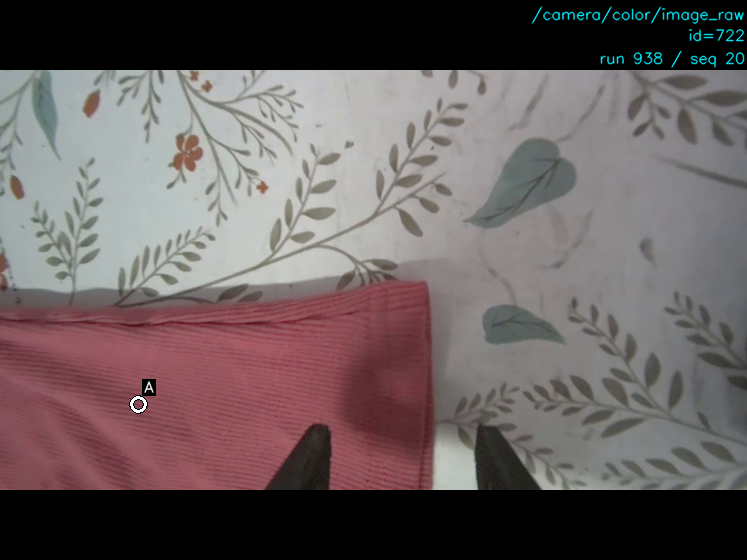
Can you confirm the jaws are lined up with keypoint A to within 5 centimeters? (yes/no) no
